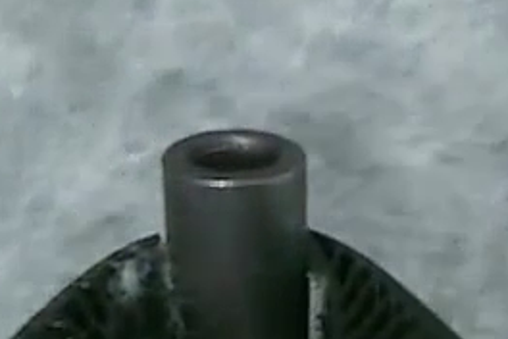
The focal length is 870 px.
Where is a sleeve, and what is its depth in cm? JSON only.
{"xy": [235, 251], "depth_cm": 10.9}
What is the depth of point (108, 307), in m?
0.107
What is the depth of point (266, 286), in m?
0.111
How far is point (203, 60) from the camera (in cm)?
13.8
